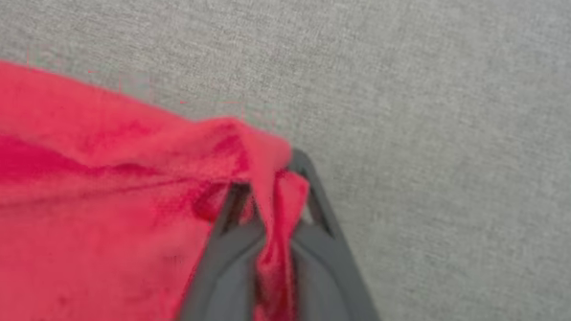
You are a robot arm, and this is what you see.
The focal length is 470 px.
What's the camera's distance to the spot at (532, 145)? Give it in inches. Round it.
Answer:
8
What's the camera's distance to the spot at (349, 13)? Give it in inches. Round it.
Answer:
9
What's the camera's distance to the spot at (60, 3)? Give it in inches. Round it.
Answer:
8
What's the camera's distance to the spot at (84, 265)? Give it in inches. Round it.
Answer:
7
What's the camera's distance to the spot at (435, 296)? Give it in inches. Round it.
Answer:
8
